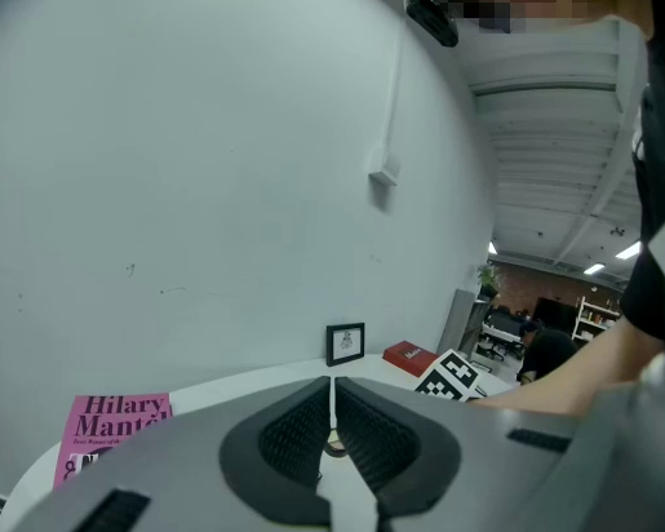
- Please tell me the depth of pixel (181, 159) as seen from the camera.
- 261 mm
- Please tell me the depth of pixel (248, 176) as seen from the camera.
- 339 mm
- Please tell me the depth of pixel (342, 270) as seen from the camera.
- 524 mm
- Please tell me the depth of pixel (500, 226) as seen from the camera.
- 3453 mm
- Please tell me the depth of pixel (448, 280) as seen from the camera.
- 1060 mm
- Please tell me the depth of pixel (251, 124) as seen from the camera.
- 320 mm
